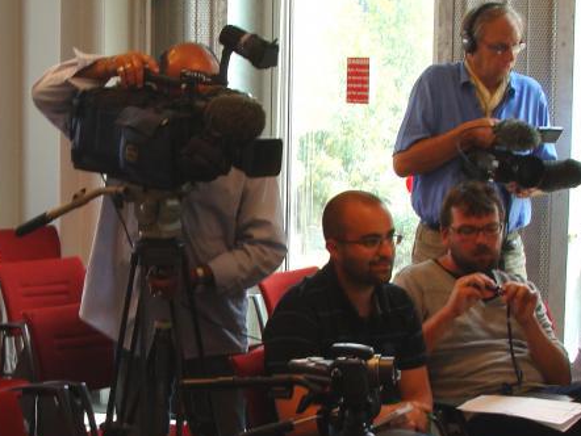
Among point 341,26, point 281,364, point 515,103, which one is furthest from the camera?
point 341,26

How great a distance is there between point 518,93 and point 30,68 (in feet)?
9.34

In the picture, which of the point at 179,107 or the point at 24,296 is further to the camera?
the point at 24,296

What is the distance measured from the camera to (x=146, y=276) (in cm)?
372

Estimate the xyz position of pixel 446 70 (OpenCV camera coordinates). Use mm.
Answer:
(520, -494, 4710)

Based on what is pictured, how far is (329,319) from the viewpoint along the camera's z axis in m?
3.63

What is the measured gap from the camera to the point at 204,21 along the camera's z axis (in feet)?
20.9

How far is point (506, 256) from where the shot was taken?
4.59 meters

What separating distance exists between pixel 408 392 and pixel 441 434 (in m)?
0.16

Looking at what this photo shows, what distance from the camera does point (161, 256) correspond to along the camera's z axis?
12.0 ft

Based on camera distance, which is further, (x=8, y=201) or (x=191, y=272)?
(x=8, y=201)

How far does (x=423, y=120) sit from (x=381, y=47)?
1537 mm

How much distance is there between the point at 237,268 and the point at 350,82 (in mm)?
2448

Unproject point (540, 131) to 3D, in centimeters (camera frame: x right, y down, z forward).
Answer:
(79, -27, 445)

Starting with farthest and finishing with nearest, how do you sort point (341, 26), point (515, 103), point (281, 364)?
point (341, 26)
point (515, 103)
point (281, 364)

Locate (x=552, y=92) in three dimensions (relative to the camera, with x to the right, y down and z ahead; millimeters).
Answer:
(960, -460, 5190)

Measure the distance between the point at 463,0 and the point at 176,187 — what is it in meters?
2.20

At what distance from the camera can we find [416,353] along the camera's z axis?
378 centimetres

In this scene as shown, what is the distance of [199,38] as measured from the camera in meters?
6.42

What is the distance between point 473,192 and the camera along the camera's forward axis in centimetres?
408

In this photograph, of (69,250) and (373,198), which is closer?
(373,198)

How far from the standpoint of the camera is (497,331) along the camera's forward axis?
419 cm

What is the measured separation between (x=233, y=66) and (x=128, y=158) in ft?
9.88
